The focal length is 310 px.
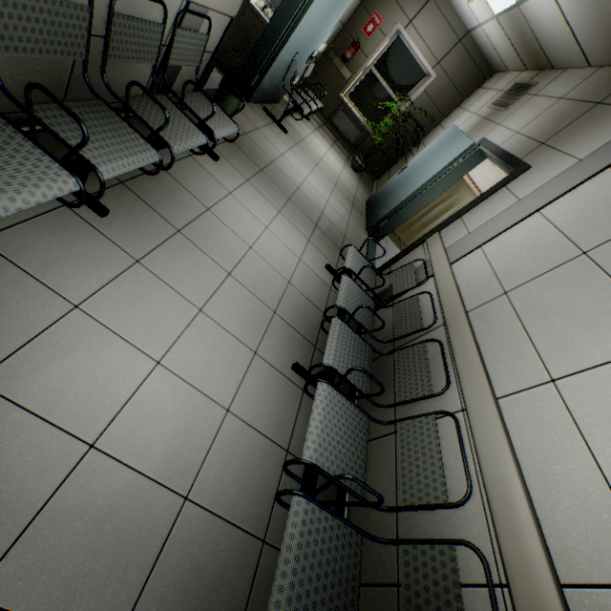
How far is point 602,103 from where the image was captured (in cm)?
287

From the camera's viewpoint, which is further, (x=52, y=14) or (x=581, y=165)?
(x=581, y=165)

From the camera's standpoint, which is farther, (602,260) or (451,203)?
(451,203)

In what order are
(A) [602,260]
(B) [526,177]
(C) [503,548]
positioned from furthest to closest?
(B) [526,177] > (A) [602,260] > (C) [503,548]

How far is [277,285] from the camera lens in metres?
2.89

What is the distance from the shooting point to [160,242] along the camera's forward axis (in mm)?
2197

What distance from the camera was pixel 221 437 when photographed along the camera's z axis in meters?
1.76

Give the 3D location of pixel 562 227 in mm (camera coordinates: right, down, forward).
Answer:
(1869, -565, 2219)

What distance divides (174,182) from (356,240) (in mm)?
3118

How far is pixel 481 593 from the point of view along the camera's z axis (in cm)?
124

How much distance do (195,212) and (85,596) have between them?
7.87 feet

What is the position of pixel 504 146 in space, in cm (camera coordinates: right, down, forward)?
(250, -200, 384)

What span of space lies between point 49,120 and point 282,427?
7.01 feet

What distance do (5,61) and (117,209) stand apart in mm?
822

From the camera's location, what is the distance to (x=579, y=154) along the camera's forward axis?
264 centimetres

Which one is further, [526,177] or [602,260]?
[526,177]

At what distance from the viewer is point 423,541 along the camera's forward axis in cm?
142

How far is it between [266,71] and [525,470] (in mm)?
5412

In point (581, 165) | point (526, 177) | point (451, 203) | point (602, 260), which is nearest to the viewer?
point (602, 260)

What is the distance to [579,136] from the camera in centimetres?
281

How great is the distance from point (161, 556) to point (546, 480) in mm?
1692

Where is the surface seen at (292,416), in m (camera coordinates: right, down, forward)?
(-0.09, 0.80, 2.20)

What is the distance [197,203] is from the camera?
2699 mm
